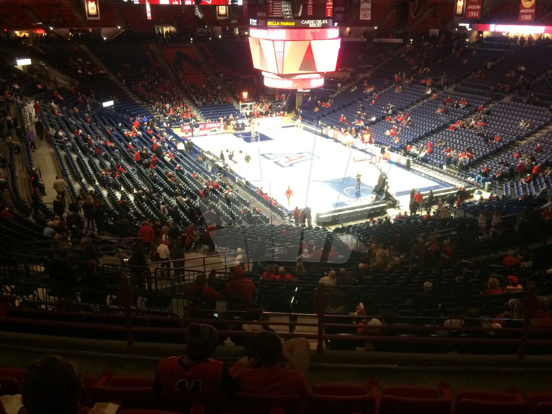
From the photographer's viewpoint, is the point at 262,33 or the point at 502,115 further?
the point at 502,115

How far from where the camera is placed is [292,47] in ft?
46.3

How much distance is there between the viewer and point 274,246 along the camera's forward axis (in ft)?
43.0

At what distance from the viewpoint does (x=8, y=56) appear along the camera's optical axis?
1289 inches

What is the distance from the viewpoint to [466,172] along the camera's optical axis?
23867mm

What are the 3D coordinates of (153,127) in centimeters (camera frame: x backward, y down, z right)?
(-2951, -485, -749)

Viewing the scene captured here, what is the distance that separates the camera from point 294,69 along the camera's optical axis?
14.6 m

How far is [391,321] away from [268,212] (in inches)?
570

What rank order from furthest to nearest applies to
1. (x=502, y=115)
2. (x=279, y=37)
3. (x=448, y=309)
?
(x=502, y=115), (x=279, y=37), (x=448, y=309)

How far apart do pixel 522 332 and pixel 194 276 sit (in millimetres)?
6680

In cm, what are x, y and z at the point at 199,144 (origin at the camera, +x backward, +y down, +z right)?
(-3233, -418, -514)

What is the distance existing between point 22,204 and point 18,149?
19.6ft

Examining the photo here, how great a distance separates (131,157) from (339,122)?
1736cm

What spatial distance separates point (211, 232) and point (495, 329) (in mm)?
10194

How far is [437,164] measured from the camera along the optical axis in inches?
1006

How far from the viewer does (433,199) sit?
817 inches

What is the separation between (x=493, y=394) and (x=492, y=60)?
32.9 m

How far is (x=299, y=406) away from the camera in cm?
353

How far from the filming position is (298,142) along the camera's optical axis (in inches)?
1275

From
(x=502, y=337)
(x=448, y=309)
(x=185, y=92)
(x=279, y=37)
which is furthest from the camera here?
(x=185, y=92)

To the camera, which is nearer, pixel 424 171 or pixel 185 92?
pixel 424 171

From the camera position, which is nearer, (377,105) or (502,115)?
(502,115)

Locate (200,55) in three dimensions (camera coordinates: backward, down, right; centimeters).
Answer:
(-4520, -1427, -711)
